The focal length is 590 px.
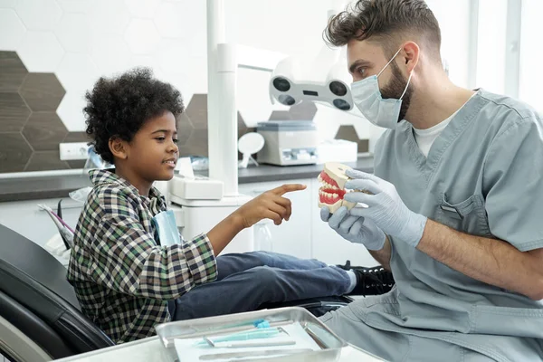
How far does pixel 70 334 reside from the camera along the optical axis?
122 cm

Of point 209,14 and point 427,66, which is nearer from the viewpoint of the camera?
point 427,66

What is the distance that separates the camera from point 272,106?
11.9 ft

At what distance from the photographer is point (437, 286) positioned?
4.55 ft

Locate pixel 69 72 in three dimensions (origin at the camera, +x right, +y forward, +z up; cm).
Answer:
(-104, 304, 55)

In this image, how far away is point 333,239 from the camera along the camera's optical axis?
10.7 ft

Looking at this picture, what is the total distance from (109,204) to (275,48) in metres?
2.36

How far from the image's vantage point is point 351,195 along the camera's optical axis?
127 cm

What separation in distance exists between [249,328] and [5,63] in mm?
2419

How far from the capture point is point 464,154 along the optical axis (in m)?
1.35

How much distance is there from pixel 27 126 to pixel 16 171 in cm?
23

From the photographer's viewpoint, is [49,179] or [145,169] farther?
[49,179]

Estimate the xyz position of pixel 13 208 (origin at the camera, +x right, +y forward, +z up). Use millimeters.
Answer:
(-1090, 2504, -116)

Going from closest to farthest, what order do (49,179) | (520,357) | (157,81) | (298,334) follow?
(298,334) → (520,357) → (157,81) → (49,179)

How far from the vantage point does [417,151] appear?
1484mm

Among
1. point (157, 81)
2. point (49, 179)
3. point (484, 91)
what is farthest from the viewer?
point (49, 179)

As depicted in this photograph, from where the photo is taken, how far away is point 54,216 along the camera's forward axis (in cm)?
187

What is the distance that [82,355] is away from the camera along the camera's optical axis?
938 mm

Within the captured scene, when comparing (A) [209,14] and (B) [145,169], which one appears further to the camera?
(A) [209,14]

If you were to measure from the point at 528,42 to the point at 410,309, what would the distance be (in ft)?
7.86

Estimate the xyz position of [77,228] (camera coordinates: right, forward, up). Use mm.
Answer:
(-493, 1507, -121)

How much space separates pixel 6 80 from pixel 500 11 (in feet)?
9.15

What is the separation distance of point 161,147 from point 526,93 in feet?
7.80
